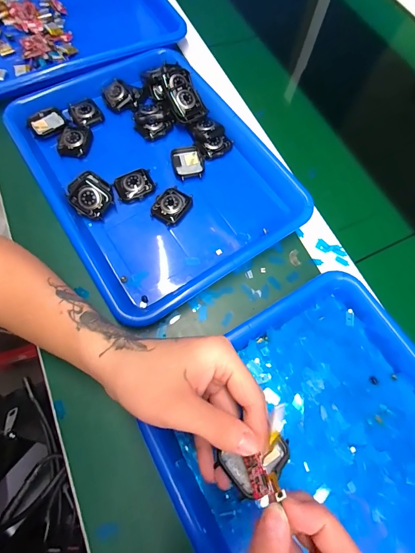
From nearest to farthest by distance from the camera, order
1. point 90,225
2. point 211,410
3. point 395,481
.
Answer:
point 211,410 → point 395,481 → point 90,225

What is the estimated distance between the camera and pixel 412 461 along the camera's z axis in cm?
28.6

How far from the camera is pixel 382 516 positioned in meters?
0.275

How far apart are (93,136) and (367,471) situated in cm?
46.8

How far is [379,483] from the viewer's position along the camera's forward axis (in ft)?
0.920

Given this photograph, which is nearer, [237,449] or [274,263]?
[237,449]

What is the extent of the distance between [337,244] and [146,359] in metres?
0.258

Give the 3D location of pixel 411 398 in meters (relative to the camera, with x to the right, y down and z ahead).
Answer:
(0.194, 0.115, 0.301)

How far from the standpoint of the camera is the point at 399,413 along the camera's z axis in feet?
0.977

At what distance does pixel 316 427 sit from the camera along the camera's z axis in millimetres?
290

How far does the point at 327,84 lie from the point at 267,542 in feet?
2.472

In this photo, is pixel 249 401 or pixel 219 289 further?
pixel 219 289

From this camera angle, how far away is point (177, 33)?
421 millimetres

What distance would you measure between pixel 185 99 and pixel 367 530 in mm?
477

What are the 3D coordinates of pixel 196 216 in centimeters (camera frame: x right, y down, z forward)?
(-1.2, -7.2, 35.7)

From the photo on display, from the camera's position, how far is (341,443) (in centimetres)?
28.7

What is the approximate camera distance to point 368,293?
31.8 centimetres

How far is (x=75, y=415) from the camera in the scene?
30.2 centimetres

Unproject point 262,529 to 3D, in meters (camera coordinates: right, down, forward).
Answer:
(0.031, 0.139, 0.183)

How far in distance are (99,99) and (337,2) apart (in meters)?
0.610

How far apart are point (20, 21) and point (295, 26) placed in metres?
0.582

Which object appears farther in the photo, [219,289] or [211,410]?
[219,289]

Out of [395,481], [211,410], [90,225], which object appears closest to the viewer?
[211,410]
